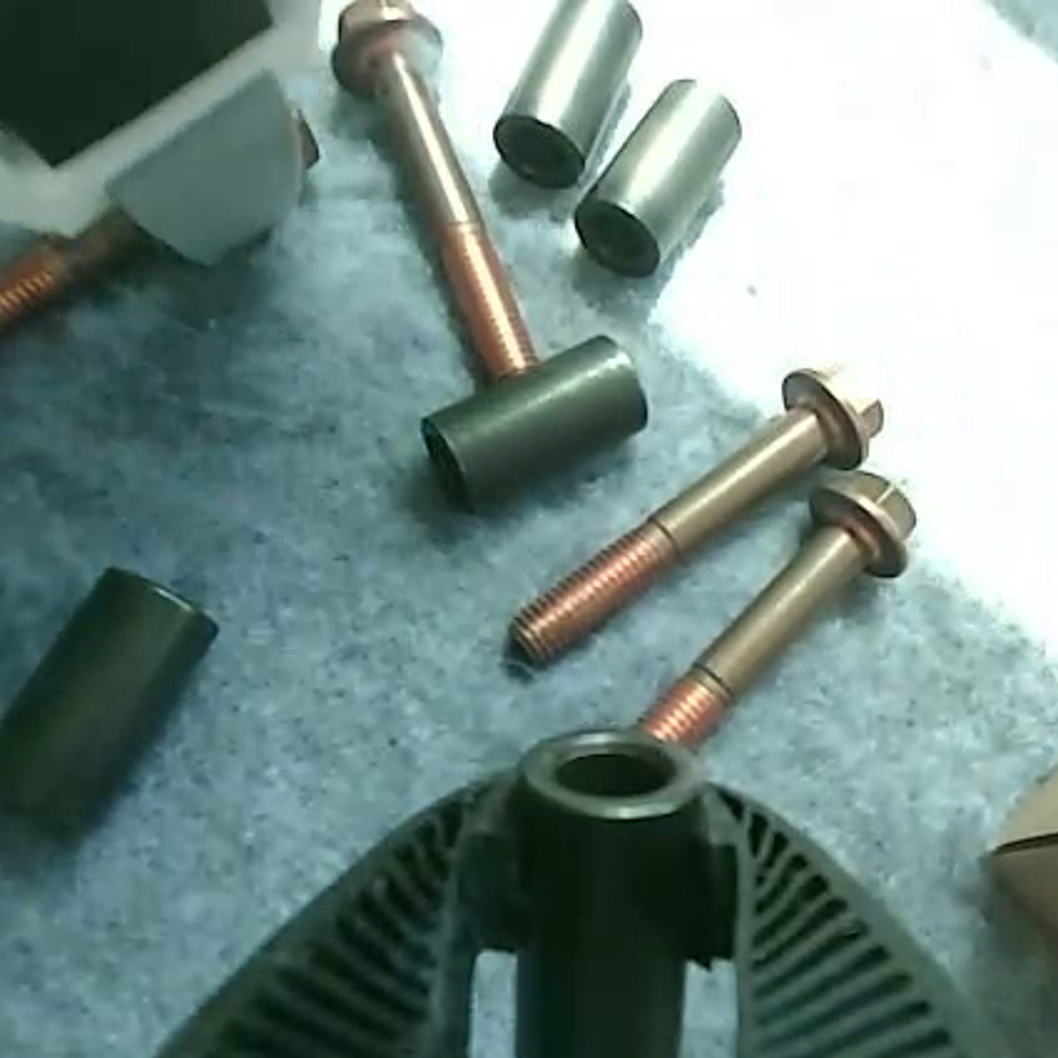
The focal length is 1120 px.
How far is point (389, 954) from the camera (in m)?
0.093
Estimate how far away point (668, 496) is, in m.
0.196
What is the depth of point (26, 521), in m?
0.174
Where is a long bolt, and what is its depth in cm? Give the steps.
Pixel: (827, 424)
Edges: (544, 663), (855, 394)
Span in pixels = sqrt((855 - 544)**2 + (663 - 394)**2) = 411 px
Real span ~ 6.9 cm
Depth = focal length * real span / span in pixels = 1120 * 6.9 / 411 = 18.8 cm
